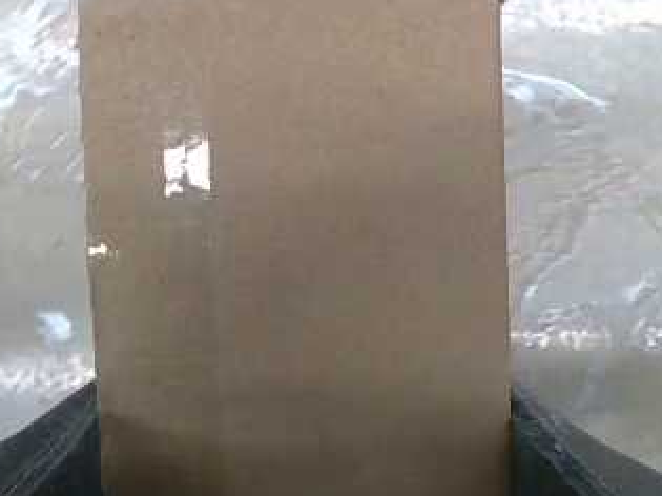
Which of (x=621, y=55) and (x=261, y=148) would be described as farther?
(x=621, y=55)

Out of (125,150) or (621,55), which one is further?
(621,55)

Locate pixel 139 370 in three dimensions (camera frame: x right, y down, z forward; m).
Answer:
(-0.027, 0.018, 0.117)

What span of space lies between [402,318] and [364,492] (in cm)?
2.6

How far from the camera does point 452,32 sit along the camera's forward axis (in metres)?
0.117

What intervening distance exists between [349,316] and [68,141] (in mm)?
135

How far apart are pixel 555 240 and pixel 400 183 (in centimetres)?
11.7

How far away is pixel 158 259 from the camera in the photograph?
0.382 ft

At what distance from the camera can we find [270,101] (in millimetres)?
117

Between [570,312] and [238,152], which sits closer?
[238,152]

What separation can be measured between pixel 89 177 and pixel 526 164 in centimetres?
13.6

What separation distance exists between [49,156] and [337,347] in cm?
13.8

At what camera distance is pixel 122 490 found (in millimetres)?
116

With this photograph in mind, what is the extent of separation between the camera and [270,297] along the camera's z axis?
4.60 inches

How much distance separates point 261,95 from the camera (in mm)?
117

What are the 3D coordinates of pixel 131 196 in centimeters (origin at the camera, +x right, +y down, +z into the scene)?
(-2.8, -0.7, 11.6)

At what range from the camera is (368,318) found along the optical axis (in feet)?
0.385

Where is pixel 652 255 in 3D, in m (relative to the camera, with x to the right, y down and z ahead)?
(0.086, 0.002, 0.222)

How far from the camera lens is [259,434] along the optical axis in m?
0.117

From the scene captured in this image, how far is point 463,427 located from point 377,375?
0.58 inches

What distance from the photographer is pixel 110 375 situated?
0.117 meters
